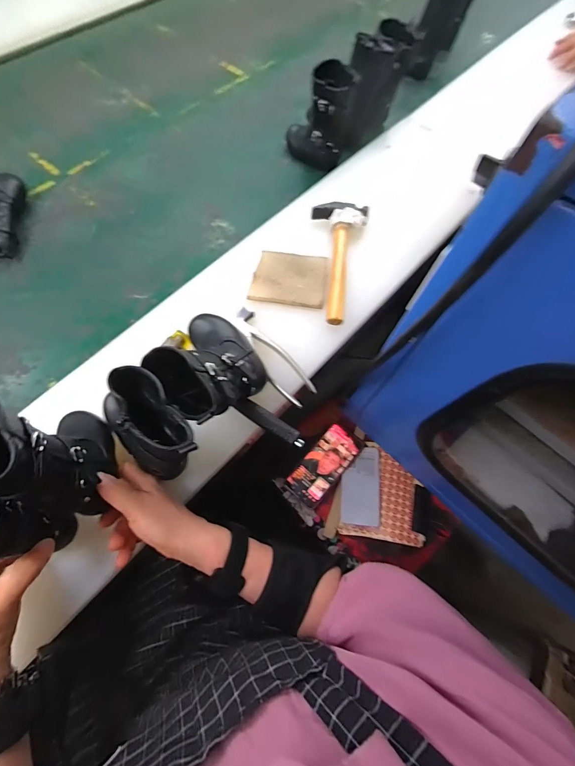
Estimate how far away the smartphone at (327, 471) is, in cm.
67.4
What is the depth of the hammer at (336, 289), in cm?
54.2
